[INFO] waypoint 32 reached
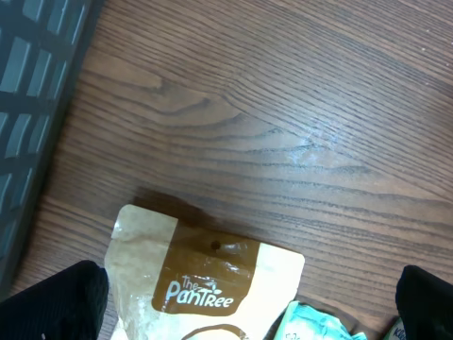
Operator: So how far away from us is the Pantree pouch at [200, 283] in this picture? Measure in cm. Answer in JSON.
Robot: {"estimate_cm": 22.8}
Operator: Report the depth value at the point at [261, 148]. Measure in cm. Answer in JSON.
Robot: {"estimate_cm": 25.1}
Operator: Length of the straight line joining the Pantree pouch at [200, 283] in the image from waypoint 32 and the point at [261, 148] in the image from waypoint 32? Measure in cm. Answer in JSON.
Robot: {"estimate_cm": 11.5}
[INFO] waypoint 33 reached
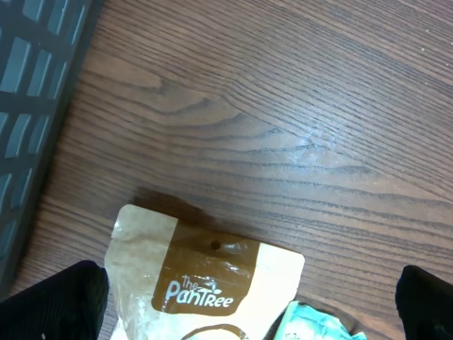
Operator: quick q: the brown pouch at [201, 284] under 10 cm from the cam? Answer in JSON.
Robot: {"estimate": false}
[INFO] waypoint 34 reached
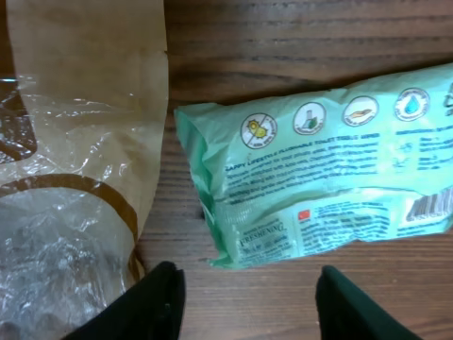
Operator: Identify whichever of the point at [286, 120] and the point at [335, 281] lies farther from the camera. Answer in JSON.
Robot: {"estimate": "point at [286, 120]"}
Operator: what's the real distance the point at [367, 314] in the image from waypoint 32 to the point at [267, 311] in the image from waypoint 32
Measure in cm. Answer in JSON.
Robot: {"estimate_cm": 9.6}
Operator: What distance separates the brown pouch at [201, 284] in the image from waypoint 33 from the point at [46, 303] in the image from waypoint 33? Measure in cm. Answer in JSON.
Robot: {"estimate_cm": 16.5}
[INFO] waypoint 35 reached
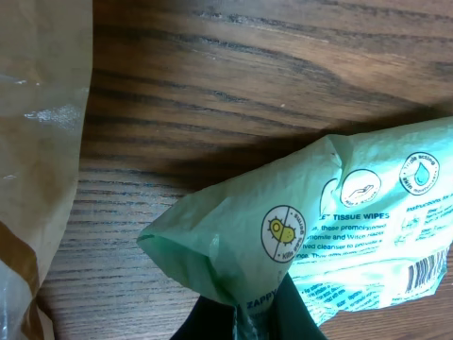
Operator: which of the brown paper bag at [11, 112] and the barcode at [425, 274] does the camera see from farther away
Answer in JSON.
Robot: {"estimate": "barcode"}
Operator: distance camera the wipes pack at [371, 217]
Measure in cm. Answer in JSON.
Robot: {"estimate_cm": 8.8}
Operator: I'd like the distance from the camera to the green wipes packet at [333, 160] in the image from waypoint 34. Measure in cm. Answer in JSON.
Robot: {"estimate_cm": 11.6}
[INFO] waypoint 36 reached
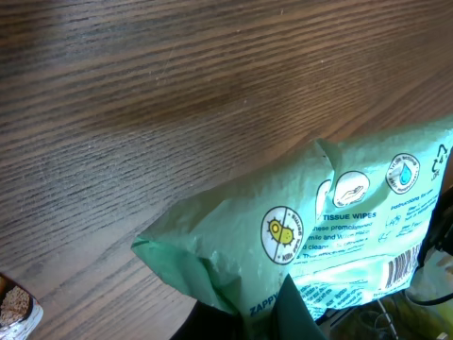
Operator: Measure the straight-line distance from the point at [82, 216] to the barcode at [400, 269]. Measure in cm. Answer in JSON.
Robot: {"estimate_cm": 14.4}
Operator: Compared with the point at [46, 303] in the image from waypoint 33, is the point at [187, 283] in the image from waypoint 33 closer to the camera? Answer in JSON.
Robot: {"estimate": false}
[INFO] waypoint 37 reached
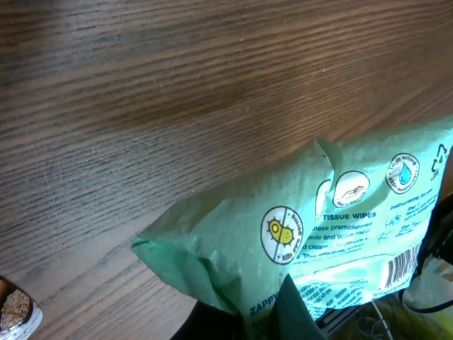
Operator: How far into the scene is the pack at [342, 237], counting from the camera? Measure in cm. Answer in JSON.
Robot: {"estimate_cm": 9.2}
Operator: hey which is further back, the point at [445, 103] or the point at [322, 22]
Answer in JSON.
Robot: {"estimate": "point at [445, 103]"}
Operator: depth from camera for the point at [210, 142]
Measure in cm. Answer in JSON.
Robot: {"estimate_cm": 17.3}
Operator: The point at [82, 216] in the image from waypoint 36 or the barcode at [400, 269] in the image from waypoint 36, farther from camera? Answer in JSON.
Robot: {"estimate": "point at [82, 216] in the image from waypoint 36"}
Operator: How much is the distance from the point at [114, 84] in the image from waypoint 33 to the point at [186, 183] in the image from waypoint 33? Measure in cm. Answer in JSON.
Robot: {"estimate_cm": 9.6}
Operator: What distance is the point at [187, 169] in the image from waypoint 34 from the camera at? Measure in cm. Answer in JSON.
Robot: {"estimate_cm": 14.0}
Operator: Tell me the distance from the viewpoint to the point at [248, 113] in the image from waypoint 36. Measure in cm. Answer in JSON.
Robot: {"estimate_cm": 17.9}
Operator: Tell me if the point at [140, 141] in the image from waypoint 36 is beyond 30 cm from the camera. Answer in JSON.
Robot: {"estimate": false}
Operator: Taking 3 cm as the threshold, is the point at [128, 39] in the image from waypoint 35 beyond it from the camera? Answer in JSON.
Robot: {"estimate": true}
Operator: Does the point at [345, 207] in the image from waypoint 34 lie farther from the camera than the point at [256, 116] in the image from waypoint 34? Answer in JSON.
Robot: {"estimate": true}
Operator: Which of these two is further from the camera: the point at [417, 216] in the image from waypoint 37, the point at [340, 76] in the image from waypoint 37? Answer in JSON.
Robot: {"estimate": "point at [340, 76] in the image from waypoint 37"}
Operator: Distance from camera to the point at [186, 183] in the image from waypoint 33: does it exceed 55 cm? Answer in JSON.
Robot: {"estimate": false}
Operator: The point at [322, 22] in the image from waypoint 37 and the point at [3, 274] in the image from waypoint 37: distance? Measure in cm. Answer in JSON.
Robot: {"estimate_cm": 21.0}
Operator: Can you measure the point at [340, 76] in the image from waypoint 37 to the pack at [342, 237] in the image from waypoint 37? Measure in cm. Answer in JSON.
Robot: {"estimate_cm": 14.5}
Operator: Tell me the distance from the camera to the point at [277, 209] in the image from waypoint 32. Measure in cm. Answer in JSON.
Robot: {"estimate_cm": 25.6}
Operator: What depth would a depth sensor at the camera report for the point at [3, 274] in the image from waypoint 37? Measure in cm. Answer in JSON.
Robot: {"estimate_cm": 14.7}
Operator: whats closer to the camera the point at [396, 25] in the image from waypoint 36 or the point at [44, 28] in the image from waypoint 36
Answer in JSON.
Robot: {"estimate": "point at [44, 28] in the image from waypoint 36"}
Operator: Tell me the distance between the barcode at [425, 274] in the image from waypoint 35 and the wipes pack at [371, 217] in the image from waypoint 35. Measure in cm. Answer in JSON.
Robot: {"estimate_cm": 4.2}
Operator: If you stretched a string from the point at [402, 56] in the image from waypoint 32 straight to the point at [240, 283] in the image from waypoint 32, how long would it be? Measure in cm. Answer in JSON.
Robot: {"estimate_cm": 22.7}
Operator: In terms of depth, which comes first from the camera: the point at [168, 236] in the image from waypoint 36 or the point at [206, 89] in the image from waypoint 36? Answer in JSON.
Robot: {"estimate": "point at [168, 236] in the image from waypoint 36"}
